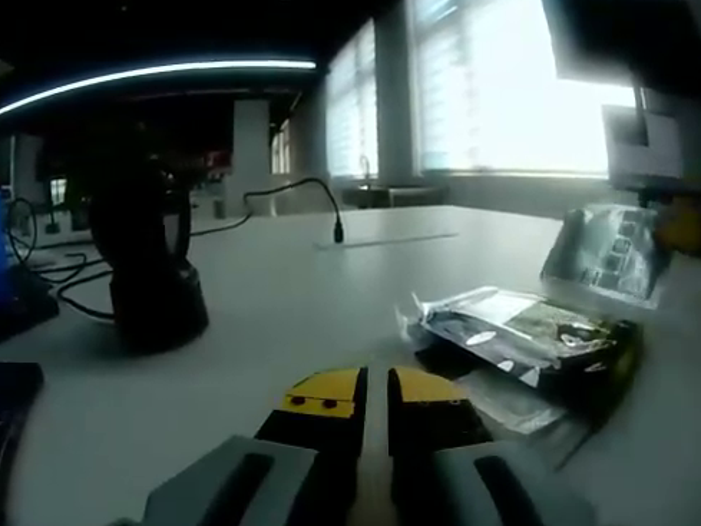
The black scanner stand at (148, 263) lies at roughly 17 centimetres from the camera.
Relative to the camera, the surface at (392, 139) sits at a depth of 245 centimetres.
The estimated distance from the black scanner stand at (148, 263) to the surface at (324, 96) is 466 centimetres.
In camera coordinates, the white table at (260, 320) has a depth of 24 centimetres.
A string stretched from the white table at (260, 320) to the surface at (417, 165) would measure 218 centimetres.
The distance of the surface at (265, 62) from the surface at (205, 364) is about 413 centimetres.
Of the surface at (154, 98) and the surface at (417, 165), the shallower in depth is the surface at (417, 165).
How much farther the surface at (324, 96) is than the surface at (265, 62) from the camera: 91 centimetres.
